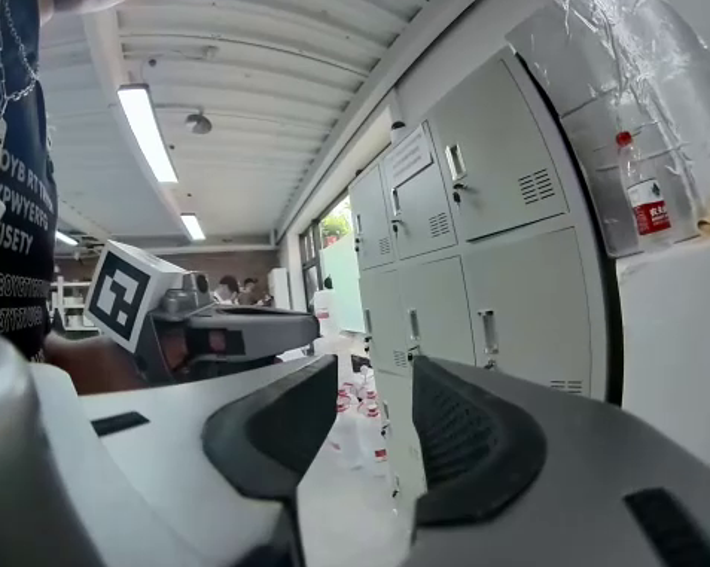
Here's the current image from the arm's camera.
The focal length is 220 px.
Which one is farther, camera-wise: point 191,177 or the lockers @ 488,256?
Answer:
point 191,177
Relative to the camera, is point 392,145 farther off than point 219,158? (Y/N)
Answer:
N.
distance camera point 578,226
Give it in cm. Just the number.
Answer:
30
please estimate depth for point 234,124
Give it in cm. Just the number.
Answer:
165
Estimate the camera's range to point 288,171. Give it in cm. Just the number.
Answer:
273
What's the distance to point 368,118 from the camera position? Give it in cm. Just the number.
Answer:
158
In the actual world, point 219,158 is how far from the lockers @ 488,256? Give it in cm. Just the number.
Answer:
284
